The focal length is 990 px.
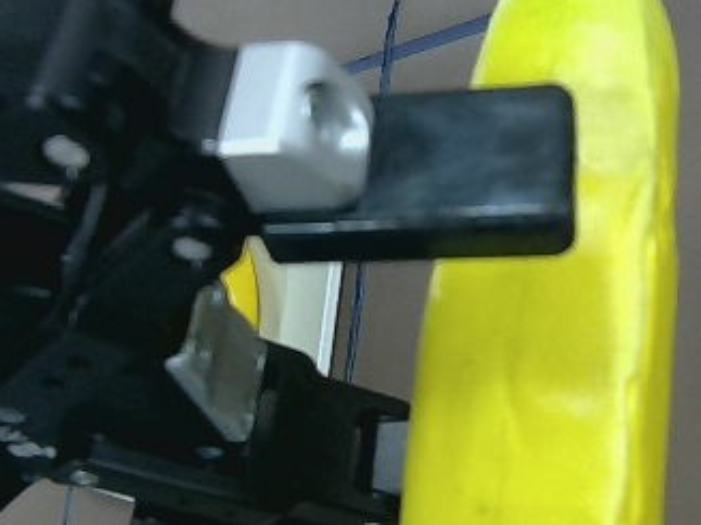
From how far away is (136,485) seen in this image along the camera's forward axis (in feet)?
0.660

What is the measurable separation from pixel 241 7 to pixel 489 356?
0.737 m

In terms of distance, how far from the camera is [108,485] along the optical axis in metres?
0.202

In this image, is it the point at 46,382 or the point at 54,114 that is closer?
the point at 54,114

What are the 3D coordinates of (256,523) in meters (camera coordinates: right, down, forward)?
(-0.020, 0.056, 0.215)

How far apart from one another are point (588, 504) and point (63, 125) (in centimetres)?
8.0

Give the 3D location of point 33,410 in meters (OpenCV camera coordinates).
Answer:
(-0.055, 0.026, 0.177)

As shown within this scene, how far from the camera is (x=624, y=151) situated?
0.460 feet

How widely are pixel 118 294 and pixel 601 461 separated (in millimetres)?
71

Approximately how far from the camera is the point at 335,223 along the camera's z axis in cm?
12.3

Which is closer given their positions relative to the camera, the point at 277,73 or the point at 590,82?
the point at 277,73

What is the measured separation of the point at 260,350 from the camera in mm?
207

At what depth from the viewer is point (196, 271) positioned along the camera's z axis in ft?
0.441

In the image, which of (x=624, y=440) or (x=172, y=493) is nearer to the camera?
(x=624, y=440)

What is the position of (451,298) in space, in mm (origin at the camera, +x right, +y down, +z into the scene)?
(15, 5, 147)

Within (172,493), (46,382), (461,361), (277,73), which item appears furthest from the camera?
(172,493)

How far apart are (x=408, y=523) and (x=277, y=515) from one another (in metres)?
0.076

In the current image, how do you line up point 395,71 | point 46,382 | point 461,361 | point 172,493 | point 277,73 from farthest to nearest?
point 395,71, point 172,493, point 46,382, point 461,361, point 277,73

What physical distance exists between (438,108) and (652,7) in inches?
1.80

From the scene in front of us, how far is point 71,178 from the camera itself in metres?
0.128

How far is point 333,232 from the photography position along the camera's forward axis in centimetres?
12.4

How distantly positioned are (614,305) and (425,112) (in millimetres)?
37

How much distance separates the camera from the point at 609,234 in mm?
137
